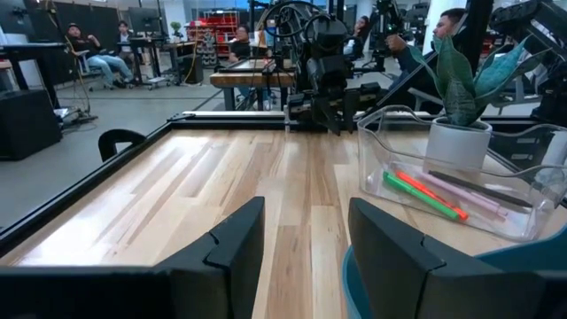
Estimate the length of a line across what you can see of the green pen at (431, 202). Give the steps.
Actual size ~ 12.1 cm
Edges: (383, 175), (458, 217)
Apparent size = sqrt((458 - 383)**2 + (217 - 175)**2) = 86 px
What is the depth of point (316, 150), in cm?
62.4
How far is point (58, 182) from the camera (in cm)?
244.4
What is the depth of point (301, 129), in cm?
74.3
